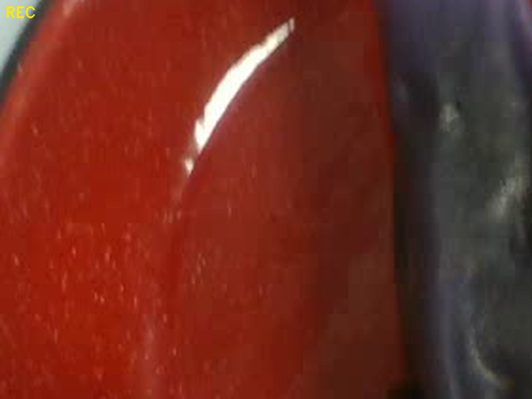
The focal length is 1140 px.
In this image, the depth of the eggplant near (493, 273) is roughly 16 centimetres.
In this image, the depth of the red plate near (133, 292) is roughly 22 centimetres.
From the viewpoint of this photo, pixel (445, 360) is 16 centimetres away.
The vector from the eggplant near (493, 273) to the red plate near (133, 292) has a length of 9 centimetres.
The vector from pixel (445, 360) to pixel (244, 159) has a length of 9 centimetres.
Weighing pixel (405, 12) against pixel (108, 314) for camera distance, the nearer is pixel (405, 12).
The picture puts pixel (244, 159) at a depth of 23 centimetres.
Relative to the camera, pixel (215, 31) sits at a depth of 23 centimetres.
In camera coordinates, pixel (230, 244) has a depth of 23 centimetres.
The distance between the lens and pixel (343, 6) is 24 centimetres.
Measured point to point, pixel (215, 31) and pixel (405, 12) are 6 centimetres apart.
